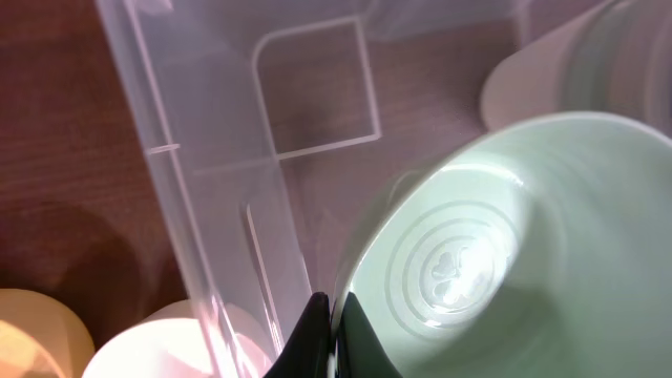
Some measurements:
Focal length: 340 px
Prompt: How far is pixel (431, 103) from where the picture was taken? Measure in m. Number only.
Response: 0.223

Prompt: How far does pixel (496, 246) sit from pixel (206, 143)? Measure in m. Number only.
Response: 0.178

Prompt: How far into the scene is pixel (206, 143), counting from the camera? Measure in m. Number only.
Response: 0.219

Prompt: What margin of depth does pixel (132, 37) have over pixel (496, 246)? Measure in m. Number only.
Response: 0.078

Prompt: is pixel (624, 309) further away than 0.3m from cam
Response: no

Prompt: How far does the camera sit from pixel (296, 117)? Measure in m. Number only.
Response: 0.219

Prompt: How far does the camera sit from pixel (580, 27)? Measure in m. Number only.
Response: 0.218

Prompt: Please give distance of pixel (132, 37) from pixel (431, 103). Measure in m. Number only.
Response: 0.190

